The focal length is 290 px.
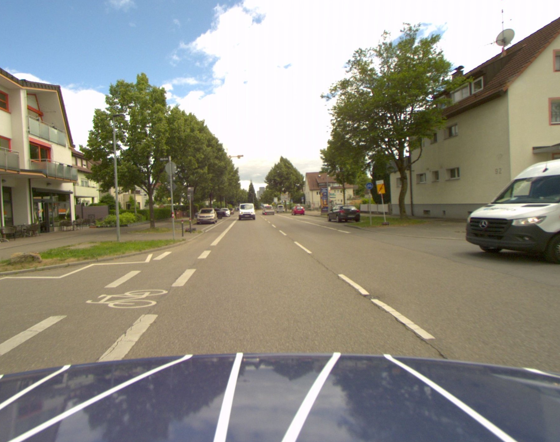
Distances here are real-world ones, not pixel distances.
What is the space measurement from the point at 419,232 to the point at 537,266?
754 cm

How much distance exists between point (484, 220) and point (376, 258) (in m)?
2.81

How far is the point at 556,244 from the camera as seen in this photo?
7490 millimetres

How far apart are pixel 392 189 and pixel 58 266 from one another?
27.8 metres

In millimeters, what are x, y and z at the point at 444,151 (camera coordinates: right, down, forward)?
(11181, -4891, 21794)

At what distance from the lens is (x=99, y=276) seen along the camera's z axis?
22.8 ft

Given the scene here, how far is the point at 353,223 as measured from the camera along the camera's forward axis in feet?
73.5

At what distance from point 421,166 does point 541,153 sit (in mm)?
8244

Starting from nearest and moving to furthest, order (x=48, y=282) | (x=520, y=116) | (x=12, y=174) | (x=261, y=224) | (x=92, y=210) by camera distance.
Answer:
(x=48, y=282)
(x=12, y=174)
(x=520, y=116)
(x=261, y=224)
(x=92, y=210)

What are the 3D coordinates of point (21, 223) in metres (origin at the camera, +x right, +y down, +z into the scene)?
(-16.25, 0.16, 15.98)

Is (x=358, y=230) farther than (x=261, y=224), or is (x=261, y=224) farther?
(x=261, y=224)

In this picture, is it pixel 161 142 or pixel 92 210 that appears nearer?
pixel 161 142

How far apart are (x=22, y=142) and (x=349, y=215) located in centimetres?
2358

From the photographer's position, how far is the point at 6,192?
1538 centimetres

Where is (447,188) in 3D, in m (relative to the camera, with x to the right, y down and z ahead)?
(11.32, -2.34, 21.75)

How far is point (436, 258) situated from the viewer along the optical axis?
905 centimetres

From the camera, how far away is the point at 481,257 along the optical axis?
9.16m

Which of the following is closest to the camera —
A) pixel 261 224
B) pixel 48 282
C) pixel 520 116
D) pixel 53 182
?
pixel 48 282

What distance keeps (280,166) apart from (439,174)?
44.1 metres

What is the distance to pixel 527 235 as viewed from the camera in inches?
294

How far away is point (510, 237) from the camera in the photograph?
7.78 meters

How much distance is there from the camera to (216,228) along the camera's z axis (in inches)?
876

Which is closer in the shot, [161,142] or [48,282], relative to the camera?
[48,282]
